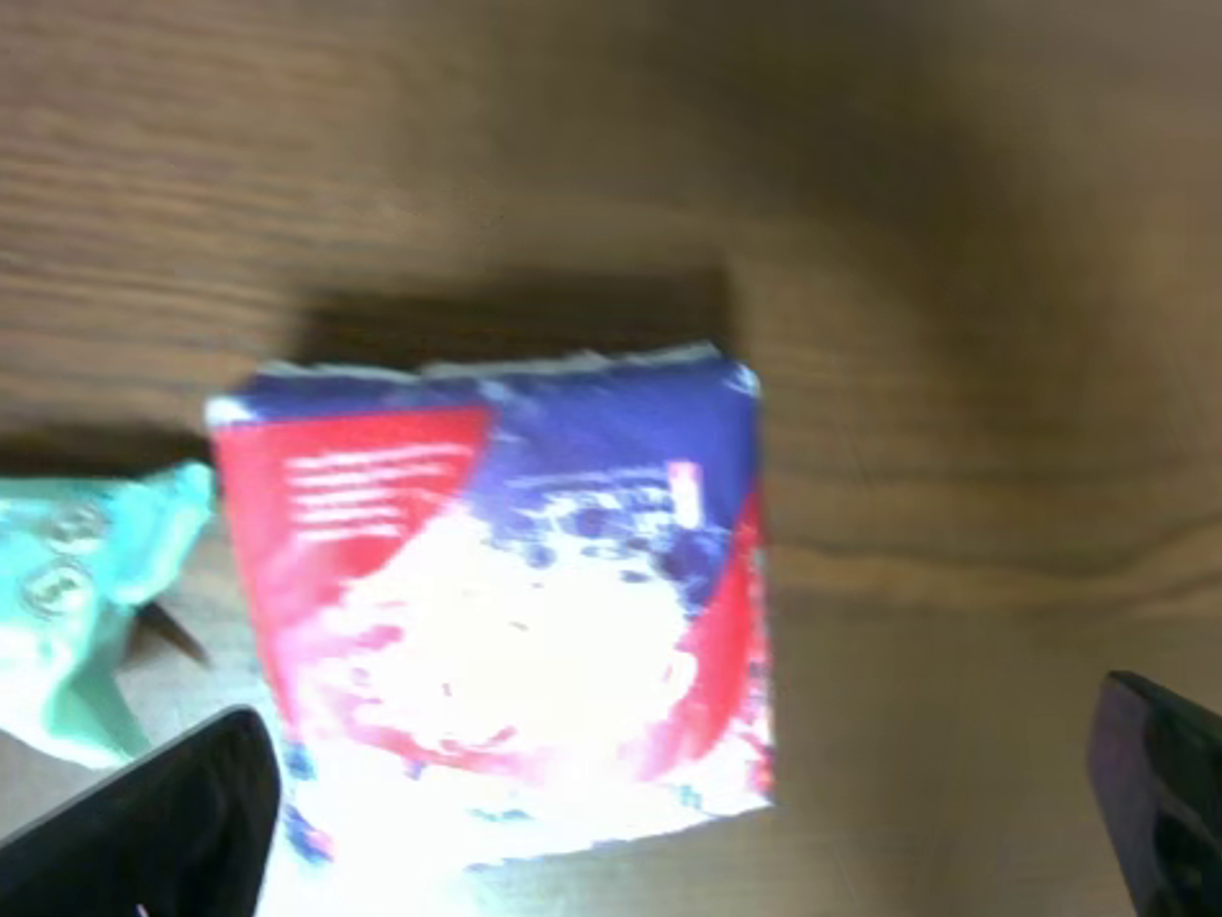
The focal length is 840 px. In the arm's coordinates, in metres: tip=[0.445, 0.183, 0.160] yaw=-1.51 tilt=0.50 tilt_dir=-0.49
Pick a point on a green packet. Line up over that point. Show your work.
Green packet: at (8, 568)
Going straight down, the gripper lands at: (512, 566)
Gap right in the picture ~ -0.118 m
Gap up in the picture ~ 0.007 m
Picture right, in the arm's axes = (cos(yaw), sin(yaw)) = (cos(-1.51), sin(-1.51)) = (0.061, -0.998)
Picture up, in the arm's axes = (-sin(yaw), cos(yaw)) = (0.998, 0.061)
Move = gap right * picture right + gap up * picture up = -0.118 * (0.061, -0.998) + 0.007 * (0.998, 0.061) = (0.000, 0.118) m
Target = tip + move = (0.445, 0.183) + (0.000, 0.118) = (0.445, 0.301) m
Length of the move = sqrt(0.000**2 + 0.118**2) = 0.118 m
Lined up already (within 0.02 m)? 0.118 >= 0.02, so no
